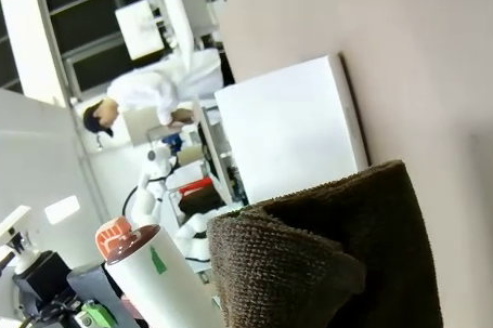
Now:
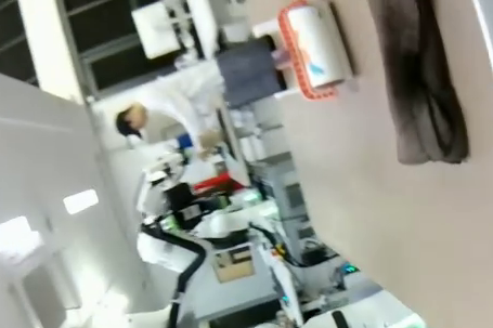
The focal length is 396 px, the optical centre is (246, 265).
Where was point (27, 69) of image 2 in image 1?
[9, 72]
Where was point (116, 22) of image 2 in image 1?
[99, 20]
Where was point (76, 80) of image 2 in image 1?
[59, 82]
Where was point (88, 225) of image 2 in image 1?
[70, 233]
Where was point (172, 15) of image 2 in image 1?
[157, 14]
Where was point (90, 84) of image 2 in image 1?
[73, 86]
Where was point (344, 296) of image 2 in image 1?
hidden
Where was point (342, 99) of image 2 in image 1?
hidden
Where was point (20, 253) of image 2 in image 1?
out of view
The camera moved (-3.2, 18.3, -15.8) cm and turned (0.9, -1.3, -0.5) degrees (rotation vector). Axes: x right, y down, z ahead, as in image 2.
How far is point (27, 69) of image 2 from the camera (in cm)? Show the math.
In image 1: (9, 72)
Lens distortion: too large to triangulate
Depth ≈ 481.0 cm
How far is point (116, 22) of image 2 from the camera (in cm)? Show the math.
In image 1: (99, 20)
Lens distortion: too large to triangulate
Depth ≈ 506.3 cm
